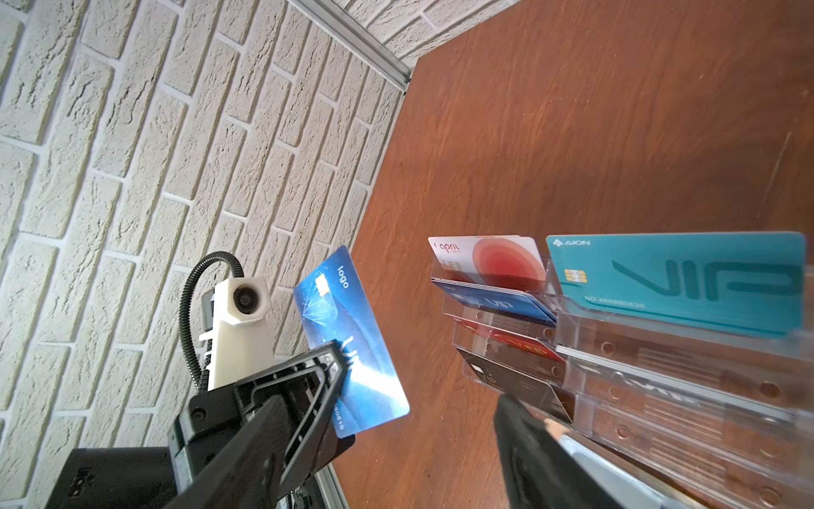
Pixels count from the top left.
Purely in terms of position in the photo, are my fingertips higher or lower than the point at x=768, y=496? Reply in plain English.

In the photo, the fingertips appear higher than the point at x=768, y=496.

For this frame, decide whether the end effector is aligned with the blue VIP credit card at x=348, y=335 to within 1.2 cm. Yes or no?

no

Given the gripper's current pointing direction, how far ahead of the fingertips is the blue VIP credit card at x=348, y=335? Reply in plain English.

Looking down the gripper's axis, the fingertips are behind the blue VIP credit card at x=348, y=335 by 5.7 cm.

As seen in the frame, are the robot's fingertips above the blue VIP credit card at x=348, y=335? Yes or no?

No.

